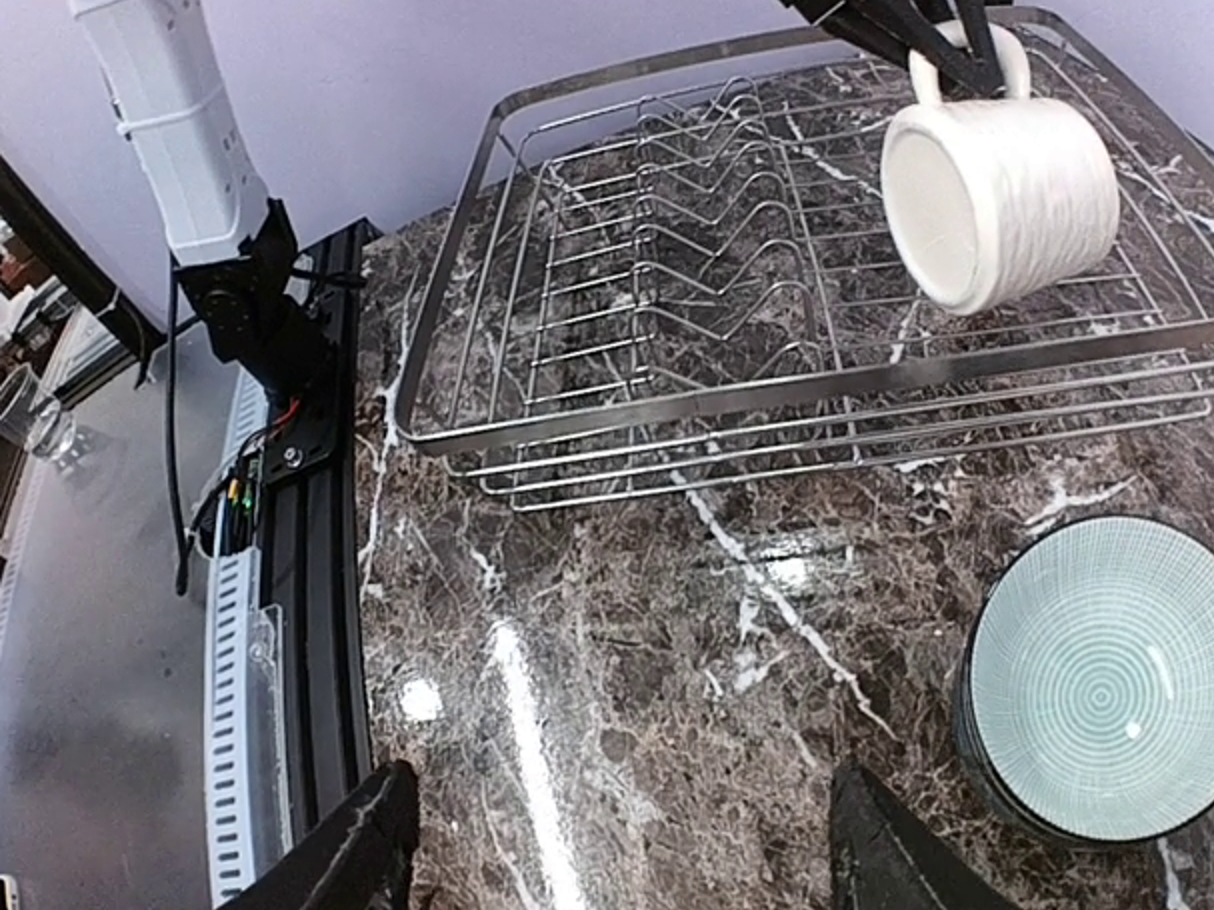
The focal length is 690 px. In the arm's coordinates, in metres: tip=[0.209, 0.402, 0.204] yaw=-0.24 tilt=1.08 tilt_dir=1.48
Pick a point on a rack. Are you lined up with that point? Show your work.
Rack: pixel (673, 305)
Spot straight below the gripper: (752, 847)
Gap right in the picture ≈ -0.021 m
Gap up in the picture ≈ 0.314 m
Picture right, in the arm's axes = (cos(yaw), sin(yaw)) = (cos(-0.24), sin(-0.24)) = (0.971, -0.238)
Picture up, in the arm's axes = (-sin(yaw), cos(yaw)) = (0.238, 0.971)
Move = gap right × picture right + gap up × picture up = -0.021 × (0.971, -0.238) + 0.314 × (0.238, 0.971) = (0.054, 0.310) m
Target = tip + move = (0.209, 0.402) + (0.054, 0.310) = (0.263, 0.712) m
Length of the move = √(0.054² + 0.310²) = 0.315 m
Lined up (within 0.02 m)? 0.315 ≥ 0.02, so no
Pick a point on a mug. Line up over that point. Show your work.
Mug: pixel (1003, 195)
Spot straight below the gripper: (752, 847)
Gap right in the picture ≈ 0.142 m
Gap up in the picture ≈ 0.212 m
Picture right, in the arm's axes = (cos(yaw), sin(yaw)) = (cos(-0.24), sin(-0.24)) = (0.971, -0.238)
Picture up, in the arm's axes = (-sin(yaw), cos(yaw)) = (0.238, 0.971)
Move = gap right × picture right + gap up × picture up = 0.142 × (0.971, -0.238) + 0.212 × (0.238, 0.971) = (0.188, 0.172) m
Target = tip + move = (0.209, 0.402) + (0.188, 0.172) = (0.397, 0.574) m
Length of the move = √(0.188² + 0.172²) = 0.255 m
Lined up to begin with (within 0.02 m)? 0.255 ≥ 0.02, so no
